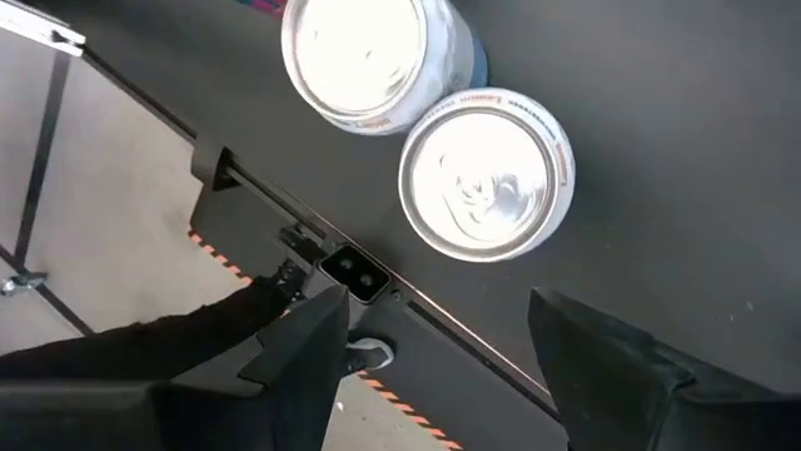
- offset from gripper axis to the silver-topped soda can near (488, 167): right by 2.0 centimeters and up by 2.6 centimeters
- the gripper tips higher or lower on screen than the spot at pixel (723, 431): higher
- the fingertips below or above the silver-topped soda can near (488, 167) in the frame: below
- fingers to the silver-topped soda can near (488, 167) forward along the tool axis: 4.2 centimeters
